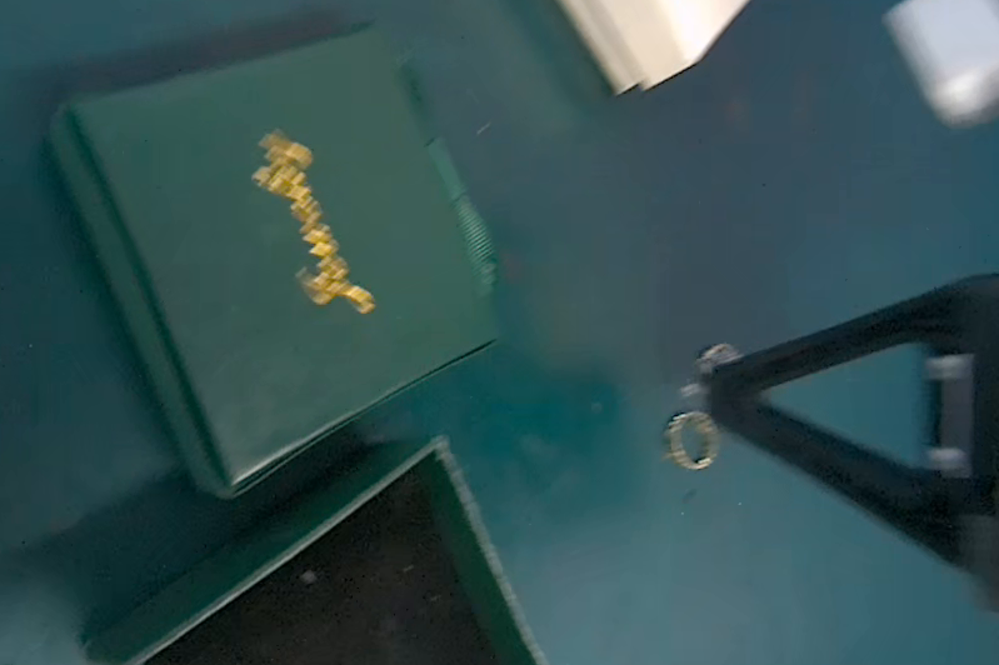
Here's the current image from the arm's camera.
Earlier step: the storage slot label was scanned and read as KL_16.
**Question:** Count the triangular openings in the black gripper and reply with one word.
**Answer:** One

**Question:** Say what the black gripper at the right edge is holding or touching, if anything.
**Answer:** Possibly a small ring at its tip

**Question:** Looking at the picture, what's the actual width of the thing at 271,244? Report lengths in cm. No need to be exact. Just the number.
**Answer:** 9

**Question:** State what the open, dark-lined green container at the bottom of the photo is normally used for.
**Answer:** Storing things

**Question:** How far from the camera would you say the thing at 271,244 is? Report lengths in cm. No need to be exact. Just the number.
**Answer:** 18

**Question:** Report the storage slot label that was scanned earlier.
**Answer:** The storage slot label scanned earlier was KL_16.

